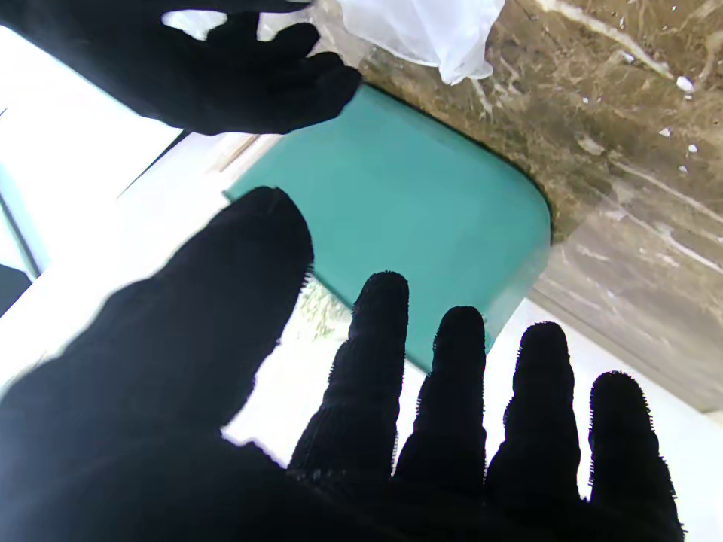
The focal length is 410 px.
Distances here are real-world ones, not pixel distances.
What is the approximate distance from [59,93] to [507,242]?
8.776 ft

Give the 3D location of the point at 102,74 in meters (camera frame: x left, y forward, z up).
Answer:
(0.110, 0.192, 0.084)

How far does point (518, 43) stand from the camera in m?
0.184

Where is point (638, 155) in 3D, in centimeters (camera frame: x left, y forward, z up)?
(-13.3, 18.4, 5.6)

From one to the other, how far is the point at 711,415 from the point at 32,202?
248.1cm

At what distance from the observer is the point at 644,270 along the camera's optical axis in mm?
266

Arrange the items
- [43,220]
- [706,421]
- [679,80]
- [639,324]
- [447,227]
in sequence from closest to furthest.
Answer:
[679,80] < [447,227] < [639,324] < [706,421] < [43,220]

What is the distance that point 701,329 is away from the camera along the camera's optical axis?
0.274 metres

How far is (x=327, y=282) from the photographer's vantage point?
0.282 meters

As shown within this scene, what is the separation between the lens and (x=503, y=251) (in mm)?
264

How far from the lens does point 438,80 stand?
260 mm

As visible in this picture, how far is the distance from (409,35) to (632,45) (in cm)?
11.8

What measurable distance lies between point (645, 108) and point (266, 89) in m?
0.178

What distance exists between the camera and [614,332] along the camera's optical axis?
41.5 cm

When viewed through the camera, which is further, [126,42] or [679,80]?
[126,42]

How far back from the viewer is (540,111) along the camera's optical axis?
0.696ft

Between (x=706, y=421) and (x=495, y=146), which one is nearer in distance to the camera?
(x=495, y=146)
